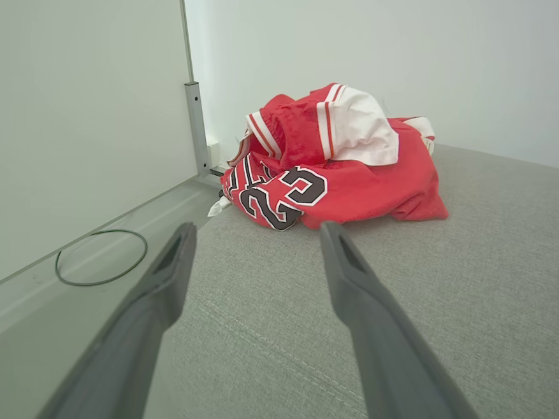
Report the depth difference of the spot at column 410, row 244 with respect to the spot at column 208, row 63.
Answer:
About -0.730 m
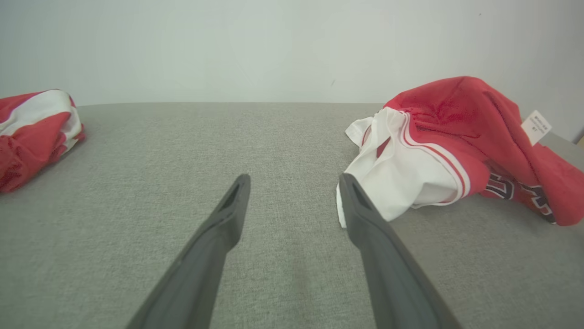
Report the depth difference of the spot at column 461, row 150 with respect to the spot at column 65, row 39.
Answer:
About -0.242 m
